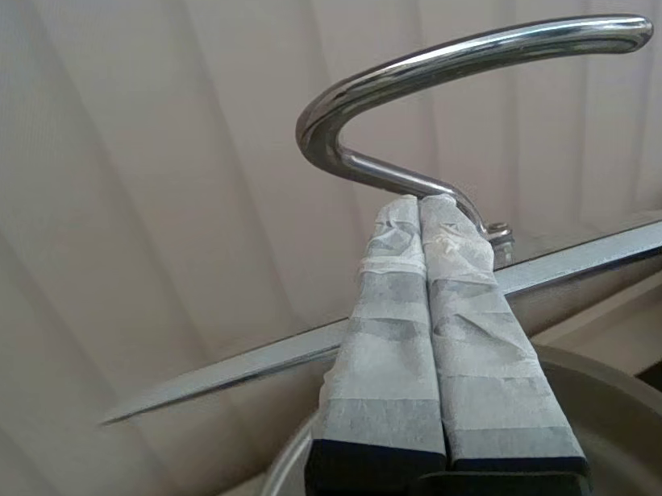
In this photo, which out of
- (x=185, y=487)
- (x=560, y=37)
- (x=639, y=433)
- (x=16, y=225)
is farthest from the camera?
(x=185, y=487)

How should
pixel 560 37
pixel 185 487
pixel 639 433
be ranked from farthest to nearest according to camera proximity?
pixel 185 487, pixel 639 433, pixel 560 37

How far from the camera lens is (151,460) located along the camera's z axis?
0.452 metres

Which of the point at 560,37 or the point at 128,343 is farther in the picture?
the point at 128,343

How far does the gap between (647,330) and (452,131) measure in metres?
0.299

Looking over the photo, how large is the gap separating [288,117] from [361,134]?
0.182ft

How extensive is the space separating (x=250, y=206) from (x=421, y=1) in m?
0.176

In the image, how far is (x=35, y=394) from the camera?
38.1cm

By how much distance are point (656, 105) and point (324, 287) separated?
1.127 feet

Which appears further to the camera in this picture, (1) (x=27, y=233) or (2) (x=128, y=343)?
(2) (x=128, y=343)

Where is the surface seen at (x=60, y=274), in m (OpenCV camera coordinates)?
(-0.168, 0.017, 0.344)

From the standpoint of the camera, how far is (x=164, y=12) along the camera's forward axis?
0.955 feet

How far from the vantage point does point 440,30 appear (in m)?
0.349

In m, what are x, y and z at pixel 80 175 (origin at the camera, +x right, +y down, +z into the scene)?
(-0.145, -0.042, 0.318)

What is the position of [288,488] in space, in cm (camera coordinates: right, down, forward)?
(-2.9, 17.0, 37.4)

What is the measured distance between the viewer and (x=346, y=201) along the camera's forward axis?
39.2 cm

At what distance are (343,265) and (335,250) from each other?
0.68 inches

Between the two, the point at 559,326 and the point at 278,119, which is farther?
the point at 559,326

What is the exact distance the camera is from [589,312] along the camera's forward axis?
0.513 m

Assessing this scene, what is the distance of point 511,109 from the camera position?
0.402m

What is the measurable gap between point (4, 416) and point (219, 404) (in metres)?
0.148

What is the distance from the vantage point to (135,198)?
1.103 ft

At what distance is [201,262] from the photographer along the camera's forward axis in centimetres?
37.5
